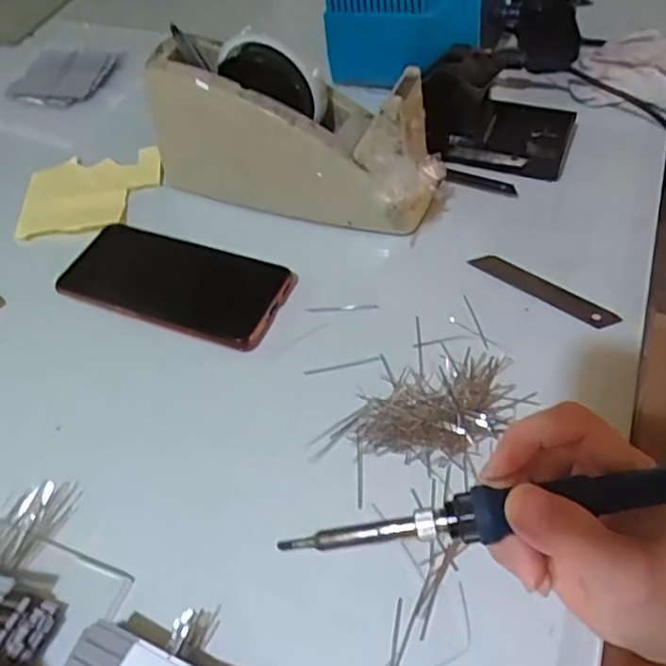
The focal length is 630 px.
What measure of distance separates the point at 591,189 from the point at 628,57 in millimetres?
135

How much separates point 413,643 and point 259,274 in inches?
10.10

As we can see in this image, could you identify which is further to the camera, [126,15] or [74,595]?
[126,15]

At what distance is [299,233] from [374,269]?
0.071m

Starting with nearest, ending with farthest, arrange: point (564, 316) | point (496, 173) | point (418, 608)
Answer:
point (418, 608)
point (564, 316)
point (496, 173)

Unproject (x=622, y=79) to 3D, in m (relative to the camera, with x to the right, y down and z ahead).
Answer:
(0.242, -0.212, 0.530)

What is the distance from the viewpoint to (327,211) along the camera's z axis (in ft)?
1.573

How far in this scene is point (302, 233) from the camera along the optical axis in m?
0.478

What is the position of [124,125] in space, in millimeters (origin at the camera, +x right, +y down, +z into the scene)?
(-196, -195, 599)

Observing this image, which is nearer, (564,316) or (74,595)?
(74,595)

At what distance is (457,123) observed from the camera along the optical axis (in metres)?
0.517

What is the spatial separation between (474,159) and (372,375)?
22.4cm

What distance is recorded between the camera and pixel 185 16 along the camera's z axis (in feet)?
2.878

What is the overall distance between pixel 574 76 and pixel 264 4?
67.9 cm

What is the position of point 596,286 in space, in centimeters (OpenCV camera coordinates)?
(17.5, -3.1, 42.1)

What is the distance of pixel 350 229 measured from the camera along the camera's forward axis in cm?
47.8

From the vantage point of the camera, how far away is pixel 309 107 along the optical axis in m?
0.452

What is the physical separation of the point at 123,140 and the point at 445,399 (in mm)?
404

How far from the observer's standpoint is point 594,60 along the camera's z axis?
53.3cm

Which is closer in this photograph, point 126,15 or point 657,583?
point 657,583

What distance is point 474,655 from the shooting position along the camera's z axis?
0.296 metres

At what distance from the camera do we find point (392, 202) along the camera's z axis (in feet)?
1.414

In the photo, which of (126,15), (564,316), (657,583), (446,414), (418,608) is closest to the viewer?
(657,583)
